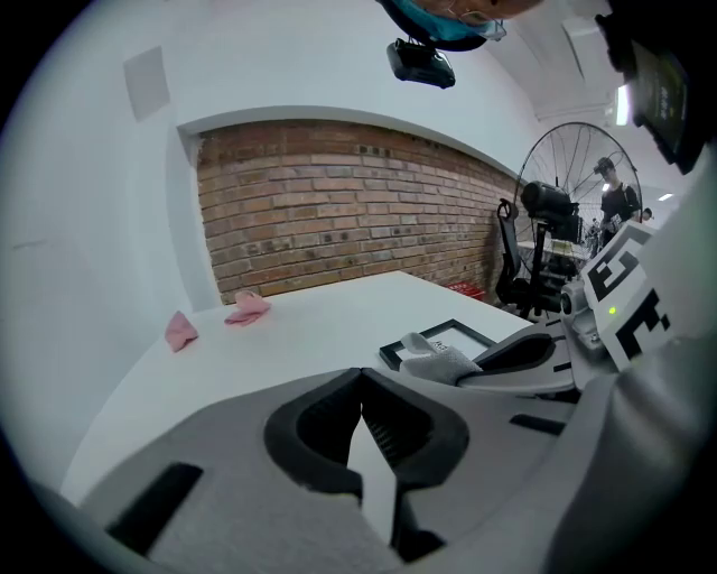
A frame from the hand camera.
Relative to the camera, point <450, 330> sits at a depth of 25.5 cm.
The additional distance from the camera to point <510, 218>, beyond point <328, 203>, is 36.8 cm.
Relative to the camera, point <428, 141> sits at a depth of 77.5 cm.
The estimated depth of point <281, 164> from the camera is 56.5 cm.
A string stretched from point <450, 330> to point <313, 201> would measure 68.5 cm.
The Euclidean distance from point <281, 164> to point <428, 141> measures 83.7 cm.
